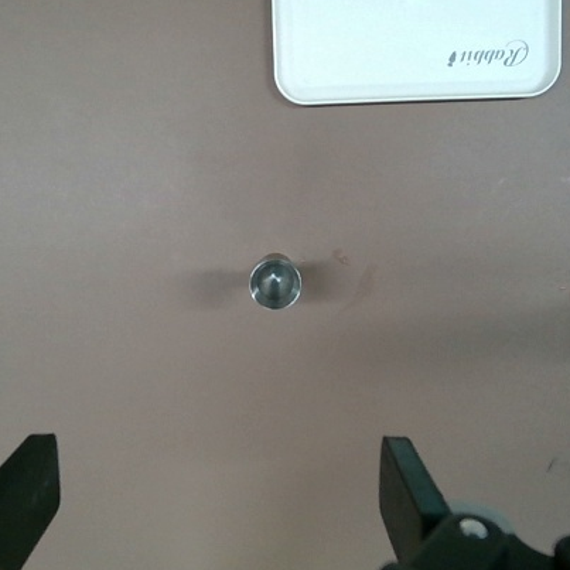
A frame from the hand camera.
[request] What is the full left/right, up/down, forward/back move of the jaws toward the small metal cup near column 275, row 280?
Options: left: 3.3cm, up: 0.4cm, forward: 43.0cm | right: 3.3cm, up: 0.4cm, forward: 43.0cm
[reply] right: 3.3cm, up: 0.4cm, forward: 43.0cm
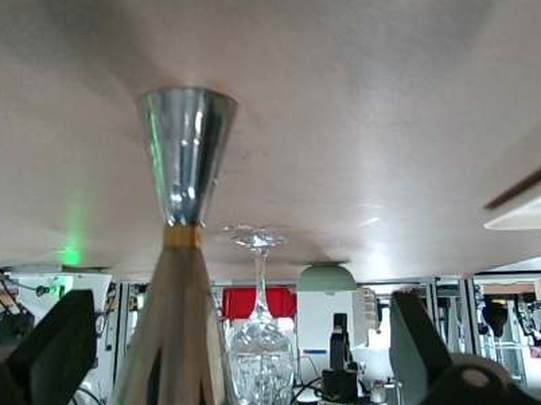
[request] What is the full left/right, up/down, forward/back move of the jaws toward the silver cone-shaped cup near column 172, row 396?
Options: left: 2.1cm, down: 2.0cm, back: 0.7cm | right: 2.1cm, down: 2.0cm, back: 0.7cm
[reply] left: 2.1cm, down: 2.0cm, back: 0.7cm
